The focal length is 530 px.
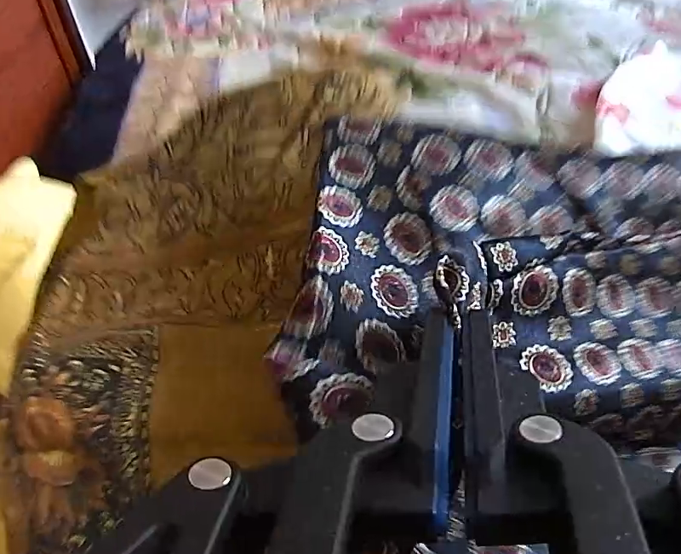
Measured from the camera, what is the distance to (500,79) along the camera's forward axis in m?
0.727

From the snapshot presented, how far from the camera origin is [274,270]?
7.06 inches

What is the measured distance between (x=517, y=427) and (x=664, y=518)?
28 millimetres

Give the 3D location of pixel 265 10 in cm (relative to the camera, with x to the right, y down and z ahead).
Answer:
(-18.1, -54.6, 100.5)

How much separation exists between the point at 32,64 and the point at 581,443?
102.3 centimetres

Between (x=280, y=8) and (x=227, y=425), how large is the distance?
1.056 m

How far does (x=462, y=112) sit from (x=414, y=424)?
26.55 inches

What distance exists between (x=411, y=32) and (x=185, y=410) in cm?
87.5

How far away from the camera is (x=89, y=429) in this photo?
0.470 ft

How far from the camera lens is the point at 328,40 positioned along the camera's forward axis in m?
0.884

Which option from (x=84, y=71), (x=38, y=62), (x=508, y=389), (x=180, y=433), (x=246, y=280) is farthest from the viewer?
(x=84, y=71)

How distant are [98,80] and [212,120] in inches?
32.84

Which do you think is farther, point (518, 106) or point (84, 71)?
point (84, 71)

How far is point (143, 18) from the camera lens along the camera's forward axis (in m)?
1.027

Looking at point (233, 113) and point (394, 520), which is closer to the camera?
point (394, 520)

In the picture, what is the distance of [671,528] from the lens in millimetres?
59

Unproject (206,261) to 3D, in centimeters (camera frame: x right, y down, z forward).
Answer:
(-4.9, -0.5, 18.7)

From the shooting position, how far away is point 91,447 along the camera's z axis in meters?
0.142

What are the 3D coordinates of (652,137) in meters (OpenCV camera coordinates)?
(0.395, -0.173, 0.570)

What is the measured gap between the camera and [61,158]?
723mm

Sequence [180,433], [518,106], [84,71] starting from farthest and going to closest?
[84,71], [518,106], [180,433]

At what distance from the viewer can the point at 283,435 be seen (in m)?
0.138

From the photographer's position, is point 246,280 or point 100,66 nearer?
point 246,280
